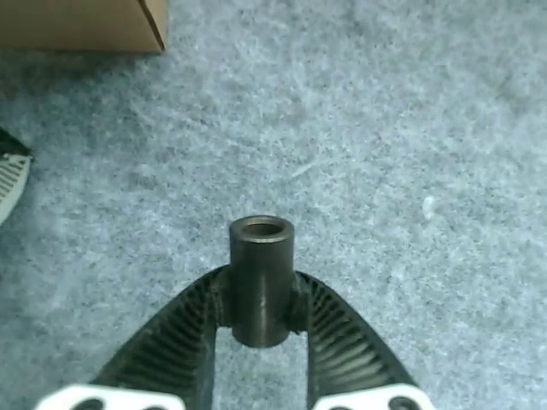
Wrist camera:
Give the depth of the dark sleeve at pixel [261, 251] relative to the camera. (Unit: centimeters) Around 10.3 cm.
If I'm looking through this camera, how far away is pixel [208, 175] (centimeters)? 15.3 cm from the camera.
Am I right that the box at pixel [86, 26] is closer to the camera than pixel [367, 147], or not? yes
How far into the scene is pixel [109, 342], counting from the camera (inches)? It's about 5.8 in away.
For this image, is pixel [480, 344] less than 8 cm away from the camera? no
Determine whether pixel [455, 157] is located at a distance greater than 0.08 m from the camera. yes
